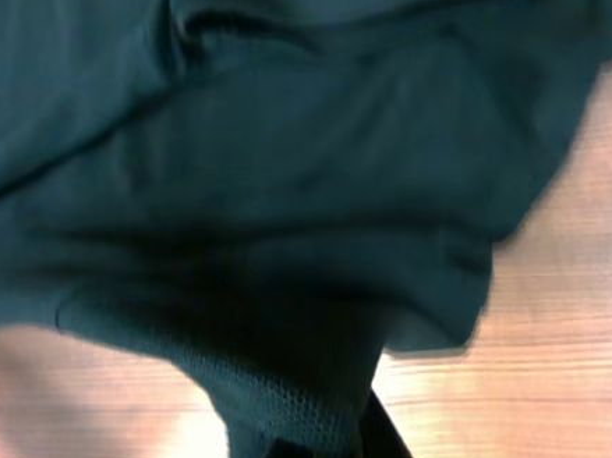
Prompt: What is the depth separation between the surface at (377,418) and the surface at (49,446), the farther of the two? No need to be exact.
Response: 288 millimeters.

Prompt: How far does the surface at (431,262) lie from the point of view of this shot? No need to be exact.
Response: 214 millimeters.

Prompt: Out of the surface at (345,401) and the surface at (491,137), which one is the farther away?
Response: The surface at (491,137).

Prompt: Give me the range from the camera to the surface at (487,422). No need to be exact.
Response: 223 millimeters.

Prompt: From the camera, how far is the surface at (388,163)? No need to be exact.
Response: 210 millimeters.

